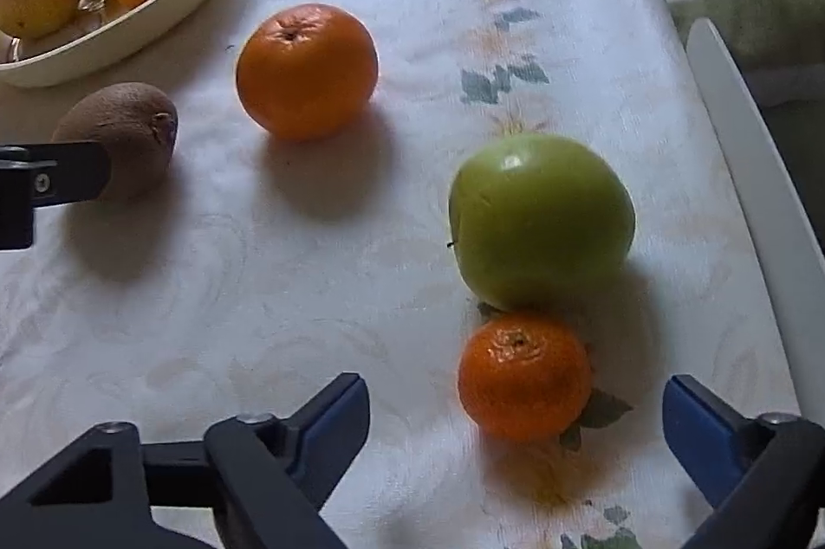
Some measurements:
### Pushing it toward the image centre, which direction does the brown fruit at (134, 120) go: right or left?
right

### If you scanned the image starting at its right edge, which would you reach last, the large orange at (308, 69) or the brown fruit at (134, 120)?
the brown fruit

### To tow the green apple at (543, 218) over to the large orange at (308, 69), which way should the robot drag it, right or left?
left

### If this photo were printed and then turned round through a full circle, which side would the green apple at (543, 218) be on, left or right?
right

